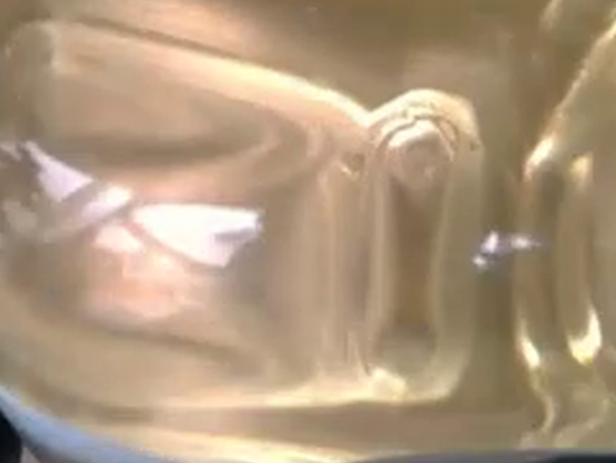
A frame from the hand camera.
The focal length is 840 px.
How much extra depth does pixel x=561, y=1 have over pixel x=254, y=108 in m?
0.029 m
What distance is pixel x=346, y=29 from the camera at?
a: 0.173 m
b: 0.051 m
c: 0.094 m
a
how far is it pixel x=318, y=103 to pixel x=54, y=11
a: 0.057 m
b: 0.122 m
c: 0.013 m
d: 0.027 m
a
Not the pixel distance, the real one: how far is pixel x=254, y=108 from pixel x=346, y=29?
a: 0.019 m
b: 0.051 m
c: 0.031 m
c
